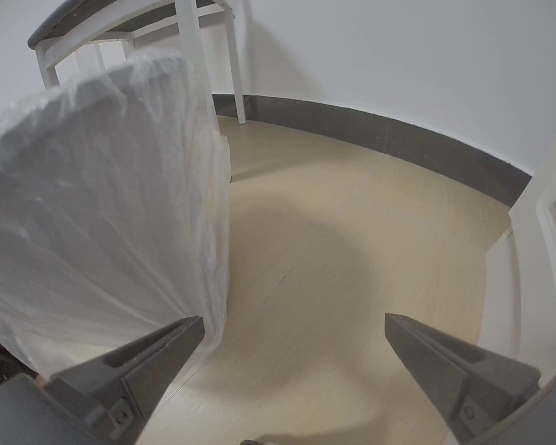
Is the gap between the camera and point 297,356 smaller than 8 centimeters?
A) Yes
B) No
B
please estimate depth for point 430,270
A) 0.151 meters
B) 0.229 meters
B
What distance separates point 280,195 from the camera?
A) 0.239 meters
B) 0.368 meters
B
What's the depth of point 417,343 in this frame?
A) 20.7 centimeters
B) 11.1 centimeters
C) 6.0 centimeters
C
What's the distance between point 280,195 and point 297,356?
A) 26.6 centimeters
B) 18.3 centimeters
A
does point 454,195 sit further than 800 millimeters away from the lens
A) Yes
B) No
B
